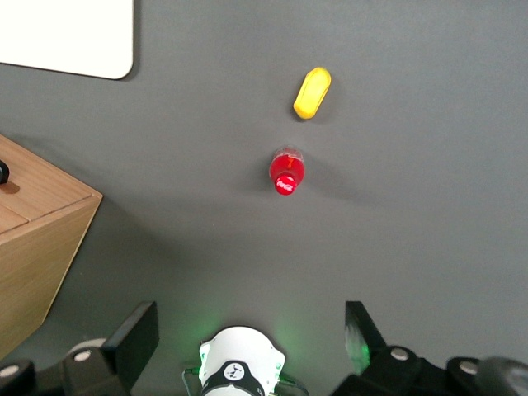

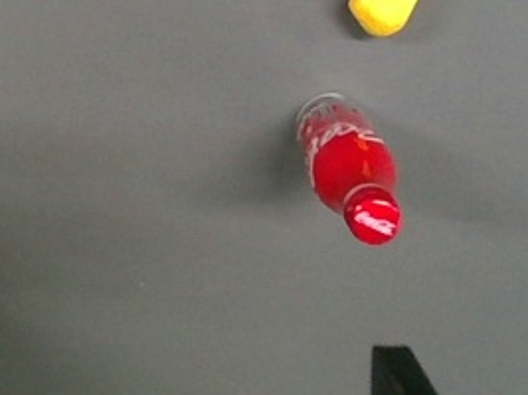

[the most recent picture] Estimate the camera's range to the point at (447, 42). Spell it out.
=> Five hundred sixty-two millimetres.
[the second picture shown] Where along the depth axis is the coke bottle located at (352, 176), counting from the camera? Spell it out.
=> Four hundred forty-three millimetres.
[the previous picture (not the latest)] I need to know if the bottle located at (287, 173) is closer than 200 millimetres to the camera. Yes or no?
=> No.
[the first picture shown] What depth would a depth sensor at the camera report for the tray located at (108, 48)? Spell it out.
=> Five hundred thirty-six millimetres.
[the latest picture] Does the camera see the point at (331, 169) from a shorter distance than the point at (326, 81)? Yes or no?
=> Yes.
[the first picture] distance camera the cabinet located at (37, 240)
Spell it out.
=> Four hundred seventy-two millimetres.
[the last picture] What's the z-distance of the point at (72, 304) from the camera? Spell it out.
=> Six hundred fifteen millimetres.
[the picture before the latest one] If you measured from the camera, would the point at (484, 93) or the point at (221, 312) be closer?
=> The point at (484, 93).
